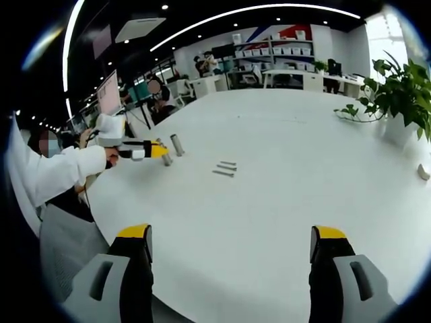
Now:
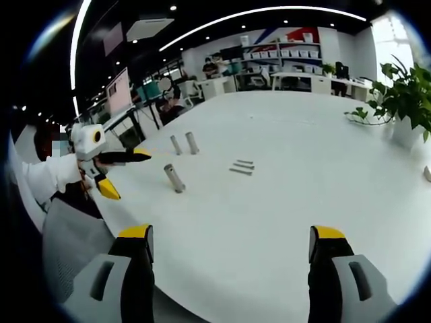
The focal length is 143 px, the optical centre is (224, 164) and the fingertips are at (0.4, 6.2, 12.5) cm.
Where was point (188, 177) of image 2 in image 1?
[173, 179]
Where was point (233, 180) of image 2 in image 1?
[217, 182]
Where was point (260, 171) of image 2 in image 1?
[244, 173]
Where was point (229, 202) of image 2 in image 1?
[212, 204]
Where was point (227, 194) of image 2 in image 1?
[210, 196]
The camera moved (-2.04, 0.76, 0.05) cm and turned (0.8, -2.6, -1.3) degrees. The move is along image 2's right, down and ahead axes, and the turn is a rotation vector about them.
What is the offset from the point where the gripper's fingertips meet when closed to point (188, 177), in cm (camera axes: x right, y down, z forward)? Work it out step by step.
In image 1: (173, 179)
Lens distortion: small
Corrected for the turn = (173, 179) rotated by (-0.8, 2.6, 1.3) degrees = (180, 180)
Parallax in x = 180 - 188 = -8 px, too small to triangulate
Depth ≈ 33.3 cm
Right of the camera ≈ -8.7 cm
Down from the camera ≈ 3.1 cm
From the fingertips = (right, down, depth) - fingertips = (-8.7, 3.1, 33.3) - (0.4, 6.2, 12.5) = (-9.1, -3.1, 20.8) cm
If I closed now, would that point be between the fingertips? no
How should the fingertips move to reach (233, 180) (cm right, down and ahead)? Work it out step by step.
In image 1: (217, 182)
Lens distortion: small
Corrected for the turn = (217, 182) rotated by (-0.8, 2.6, 1.3) degrees = (223, 184)
Parallax in x = 223 - 233 = -10 px
Pixels from centre = 223 - 224 = -1 px
Depth = (focal length × move right - pixels from centre × move ahead) / parallax = (143 × (-2.04) - (-1) × 0.05) / (-10) = (-291.72 - (-0.05)) / (-10) = -291.67 / (-10) = 29.2 cm
Right of the camera = (x - centre x) × depth / focal length = (233 - 224) × 29.2 / 143 = 1.8 cm
Down from the camera = (y - centre y) × depth / focal length = (180 - 164) × 29.2 / 143 = 3.3 cm
From the fingertips = (right, down, depth) - fingertips = (1.8, 3.3, 29.2) - (0.4, 6.2, 12.5) = (1.4, -2.9, 16.7) cm
If I closed now, would that point be between the fingertips? no
